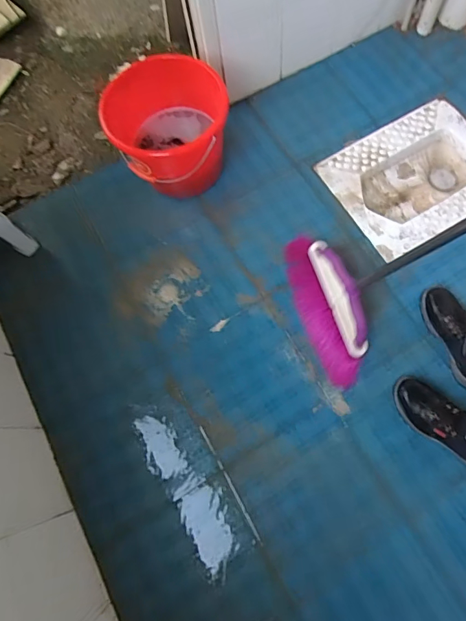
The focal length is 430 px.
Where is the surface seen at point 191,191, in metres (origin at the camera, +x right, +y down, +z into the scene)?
(-0.111, -0.344, 1.174)

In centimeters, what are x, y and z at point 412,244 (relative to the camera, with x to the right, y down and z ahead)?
(48.4, -18.8, 110.3)

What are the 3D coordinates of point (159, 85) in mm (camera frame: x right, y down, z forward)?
(-178, -563, 1006)

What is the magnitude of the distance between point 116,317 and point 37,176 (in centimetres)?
51.4

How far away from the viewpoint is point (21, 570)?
81.0 cm

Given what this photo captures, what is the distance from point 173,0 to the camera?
123.6 centimetres

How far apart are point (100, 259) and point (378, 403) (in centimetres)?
80.2

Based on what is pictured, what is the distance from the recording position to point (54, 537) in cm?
92.6

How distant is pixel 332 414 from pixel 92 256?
29.32 inches

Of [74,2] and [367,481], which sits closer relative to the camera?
[367,481]

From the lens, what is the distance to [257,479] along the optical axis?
1.024 metres

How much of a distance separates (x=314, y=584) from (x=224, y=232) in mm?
820

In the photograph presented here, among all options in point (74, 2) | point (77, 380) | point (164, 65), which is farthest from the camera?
point (74, 2)

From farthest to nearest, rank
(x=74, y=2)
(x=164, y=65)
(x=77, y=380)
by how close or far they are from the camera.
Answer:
(x=74, y=2), (x=77, y=380), (x=164, y=65)

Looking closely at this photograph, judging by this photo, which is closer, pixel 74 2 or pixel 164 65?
pixel 164 65

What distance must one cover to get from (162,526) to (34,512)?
10.48 inches

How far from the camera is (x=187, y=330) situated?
111.4 centimetres

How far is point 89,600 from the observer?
3.059 ft

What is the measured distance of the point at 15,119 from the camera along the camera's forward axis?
1.343 metres

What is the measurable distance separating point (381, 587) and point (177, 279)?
809mm

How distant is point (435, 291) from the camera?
101.7 cm

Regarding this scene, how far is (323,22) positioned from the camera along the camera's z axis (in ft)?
3.998

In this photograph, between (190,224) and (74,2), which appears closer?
(190,224)
